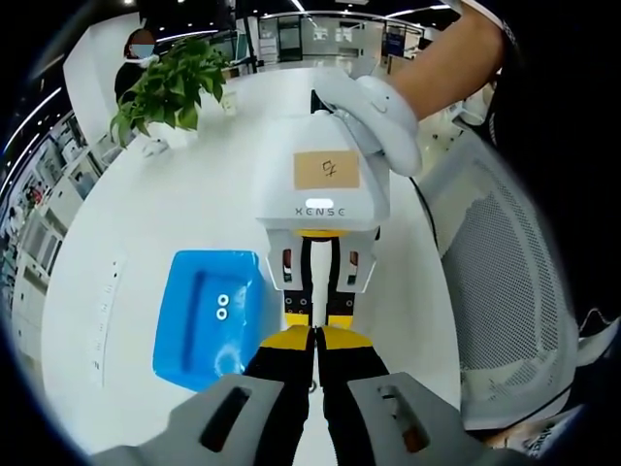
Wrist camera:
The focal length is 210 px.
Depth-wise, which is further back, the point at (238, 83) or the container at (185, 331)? point at (238, 83)
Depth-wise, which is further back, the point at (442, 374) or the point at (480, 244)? point at (480, 244)
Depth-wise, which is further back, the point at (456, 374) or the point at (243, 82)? point at (243, 82)
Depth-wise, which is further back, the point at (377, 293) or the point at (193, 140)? point at (193, 140)
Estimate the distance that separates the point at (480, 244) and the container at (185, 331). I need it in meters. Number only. 0.447
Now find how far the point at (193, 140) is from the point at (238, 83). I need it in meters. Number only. 0.884
